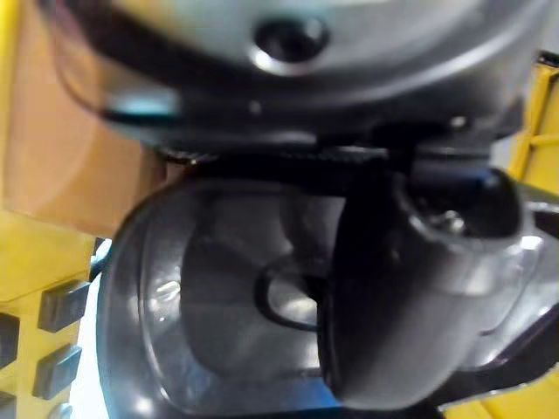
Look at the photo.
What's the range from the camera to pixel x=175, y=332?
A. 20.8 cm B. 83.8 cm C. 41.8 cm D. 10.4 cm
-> D
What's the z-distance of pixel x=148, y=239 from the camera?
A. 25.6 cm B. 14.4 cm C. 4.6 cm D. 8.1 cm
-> D
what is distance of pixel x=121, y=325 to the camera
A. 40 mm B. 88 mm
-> B
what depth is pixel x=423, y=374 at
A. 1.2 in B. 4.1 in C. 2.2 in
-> C
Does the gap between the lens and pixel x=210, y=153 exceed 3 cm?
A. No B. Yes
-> B
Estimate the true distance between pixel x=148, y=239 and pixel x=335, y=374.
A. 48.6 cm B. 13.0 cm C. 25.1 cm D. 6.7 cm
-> D
